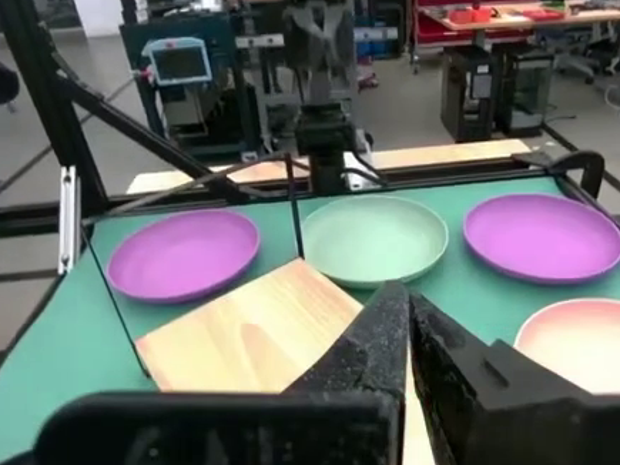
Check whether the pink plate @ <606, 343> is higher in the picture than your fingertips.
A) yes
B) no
B)
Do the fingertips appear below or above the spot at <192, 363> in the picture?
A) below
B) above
B)
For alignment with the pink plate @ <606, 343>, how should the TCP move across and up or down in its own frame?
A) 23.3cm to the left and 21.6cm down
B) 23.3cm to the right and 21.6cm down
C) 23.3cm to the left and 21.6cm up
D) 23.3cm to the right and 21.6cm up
B)
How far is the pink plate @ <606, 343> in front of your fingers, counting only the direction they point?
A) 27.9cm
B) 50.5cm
A)
